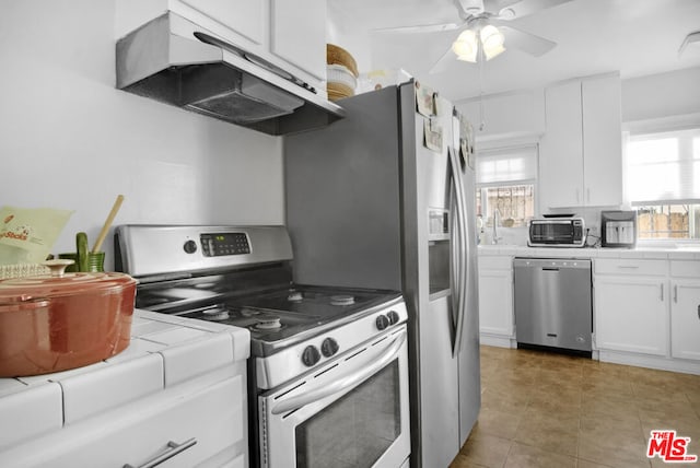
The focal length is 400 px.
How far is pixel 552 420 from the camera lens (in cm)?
227

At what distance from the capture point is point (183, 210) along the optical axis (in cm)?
145

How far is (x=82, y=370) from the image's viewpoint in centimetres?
59

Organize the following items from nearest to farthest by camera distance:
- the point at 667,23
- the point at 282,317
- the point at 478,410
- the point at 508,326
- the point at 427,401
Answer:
the point at 282,317 < the point at 427,401 < the point at 478,410 < the point at 667,23 < the point at 508,326

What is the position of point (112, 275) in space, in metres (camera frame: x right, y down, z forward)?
(-0.43, 0.07, 0.72)

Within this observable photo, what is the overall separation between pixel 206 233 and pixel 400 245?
745 mm

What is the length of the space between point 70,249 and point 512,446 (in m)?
2.12

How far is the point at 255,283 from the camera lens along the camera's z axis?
5.40 ft

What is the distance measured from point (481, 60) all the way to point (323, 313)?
272 cm

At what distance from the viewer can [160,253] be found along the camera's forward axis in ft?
4.20

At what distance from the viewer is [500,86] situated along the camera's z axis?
13.3ft

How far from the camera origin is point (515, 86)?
4.04 m

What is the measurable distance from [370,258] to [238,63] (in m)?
0.89

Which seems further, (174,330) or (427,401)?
(427,401)

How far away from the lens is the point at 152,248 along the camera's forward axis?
4.13 feet

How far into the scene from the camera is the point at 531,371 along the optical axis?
306 centimetres

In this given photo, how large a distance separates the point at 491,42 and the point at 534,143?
2.07m

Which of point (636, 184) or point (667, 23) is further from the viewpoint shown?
point (636, 184)

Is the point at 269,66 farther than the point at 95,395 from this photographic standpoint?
Yes

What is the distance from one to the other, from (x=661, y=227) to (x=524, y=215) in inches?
48.2

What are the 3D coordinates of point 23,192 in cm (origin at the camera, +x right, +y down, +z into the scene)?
(-86, -11, 104)

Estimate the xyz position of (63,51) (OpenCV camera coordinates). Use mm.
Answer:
(-815, -519, 1127)

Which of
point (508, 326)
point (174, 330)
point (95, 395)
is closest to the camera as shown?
point (95, 395)
